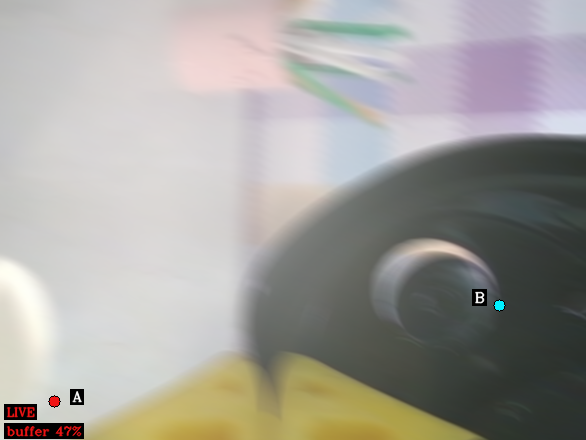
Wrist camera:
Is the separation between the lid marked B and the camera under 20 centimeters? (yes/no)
Yes.
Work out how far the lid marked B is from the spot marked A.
Roughly 40.4 centimeters.
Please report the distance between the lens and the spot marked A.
Roughly 41.5 centimeters.
